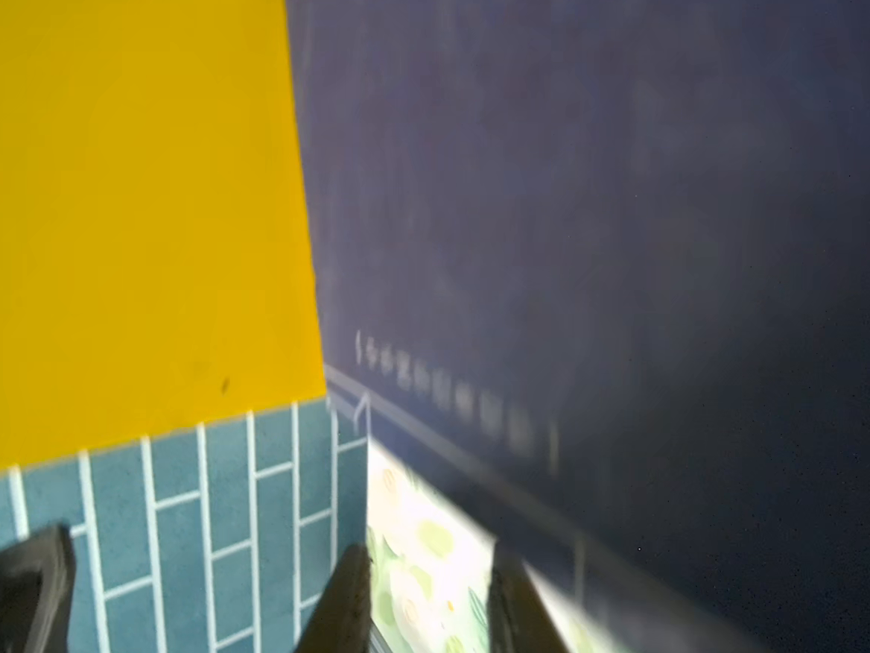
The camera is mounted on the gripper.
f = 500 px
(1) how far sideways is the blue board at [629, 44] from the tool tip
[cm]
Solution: 1.9 cm right
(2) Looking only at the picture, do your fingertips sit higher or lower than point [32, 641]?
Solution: higher
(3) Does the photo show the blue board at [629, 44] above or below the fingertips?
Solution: above
